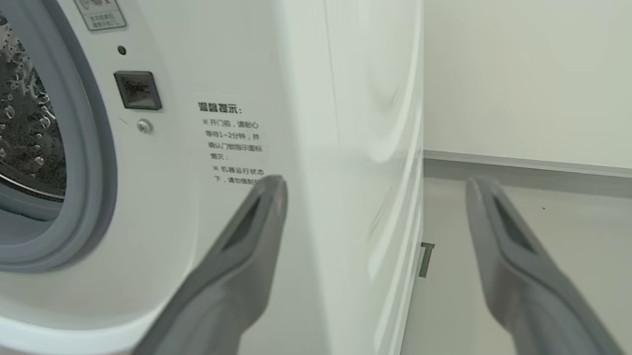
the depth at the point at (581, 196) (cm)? approx. 87.2 centimetres
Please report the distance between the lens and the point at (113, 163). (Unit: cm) approx. 28.9 centimetres
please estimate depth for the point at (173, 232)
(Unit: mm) approx. 308 millimetres
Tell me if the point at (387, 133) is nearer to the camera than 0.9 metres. yes
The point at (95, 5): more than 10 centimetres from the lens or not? yes
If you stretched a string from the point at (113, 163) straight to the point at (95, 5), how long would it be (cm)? approx. 9.8 centimetres
